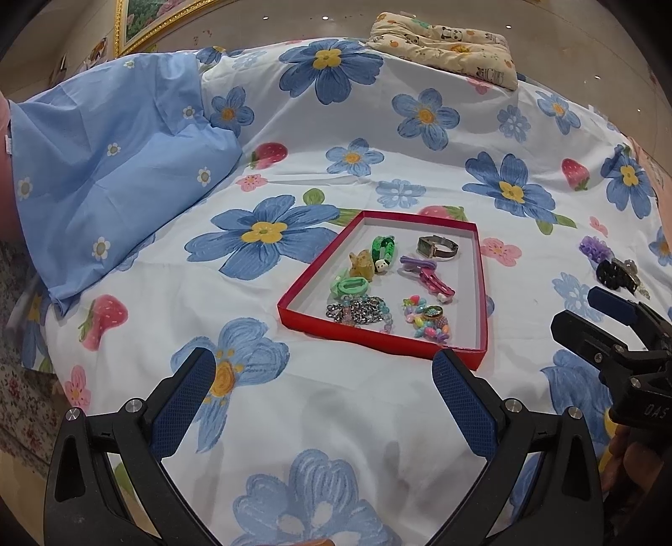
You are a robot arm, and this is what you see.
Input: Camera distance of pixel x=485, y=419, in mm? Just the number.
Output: 61
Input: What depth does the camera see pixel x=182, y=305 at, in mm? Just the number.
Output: 279
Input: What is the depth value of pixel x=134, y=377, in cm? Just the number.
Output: 20.0
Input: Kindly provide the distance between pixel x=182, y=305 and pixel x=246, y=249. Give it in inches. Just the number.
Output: 6.1
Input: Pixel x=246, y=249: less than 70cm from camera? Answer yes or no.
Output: yes
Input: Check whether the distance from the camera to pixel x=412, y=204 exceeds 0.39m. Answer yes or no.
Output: yes
